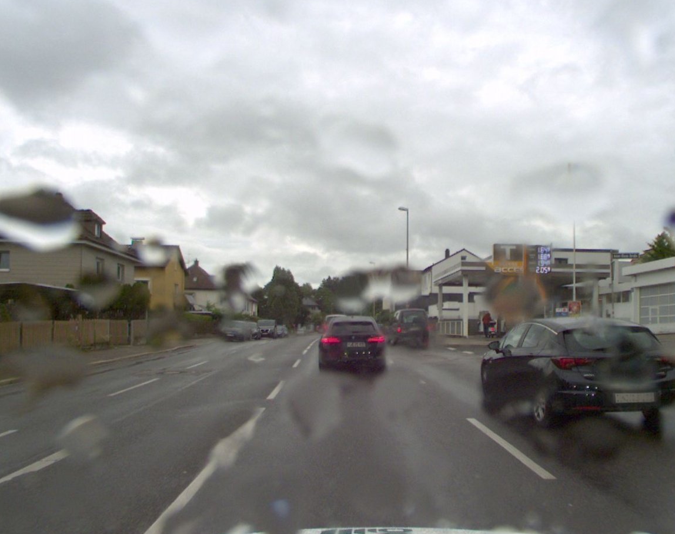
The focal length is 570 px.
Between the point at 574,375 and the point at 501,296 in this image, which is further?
the point at 501,296

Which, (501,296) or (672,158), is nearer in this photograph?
(672,158)

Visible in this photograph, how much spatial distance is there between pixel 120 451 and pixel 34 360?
577 inches

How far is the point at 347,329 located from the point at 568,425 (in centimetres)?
811

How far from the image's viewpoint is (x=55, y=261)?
3650 cm

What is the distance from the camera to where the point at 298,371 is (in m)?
15.7

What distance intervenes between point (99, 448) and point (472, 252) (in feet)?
248

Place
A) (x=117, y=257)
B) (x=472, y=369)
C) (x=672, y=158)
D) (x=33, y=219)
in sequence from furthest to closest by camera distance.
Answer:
(x=117, y=257) > (x=33, y=219) > (x=472, y=369) > (x=672, y=158)

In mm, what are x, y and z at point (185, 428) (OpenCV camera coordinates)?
(-2099, 2222, 7838)

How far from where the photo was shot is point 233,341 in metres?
44.5

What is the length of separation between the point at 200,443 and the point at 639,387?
17.2 feet

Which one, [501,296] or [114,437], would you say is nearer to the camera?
[114,437]

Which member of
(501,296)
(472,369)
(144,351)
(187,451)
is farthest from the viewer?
(501,296)

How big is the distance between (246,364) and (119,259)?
28091mm

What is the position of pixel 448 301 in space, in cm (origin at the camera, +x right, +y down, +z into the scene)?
(1163, 367, 5885)

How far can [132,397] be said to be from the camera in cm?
1098

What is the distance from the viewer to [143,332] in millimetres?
30329

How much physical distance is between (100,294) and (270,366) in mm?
16790

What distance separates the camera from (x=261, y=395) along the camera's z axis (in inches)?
428

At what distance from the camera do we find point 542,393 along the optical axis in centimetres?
715

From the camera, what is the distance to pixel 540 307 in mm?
54496

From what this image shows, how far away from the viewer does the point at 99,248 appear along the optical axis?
126ft

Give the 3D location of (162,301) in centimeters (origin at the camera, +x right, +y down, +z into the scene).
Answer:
(-1720, 347, 5689)
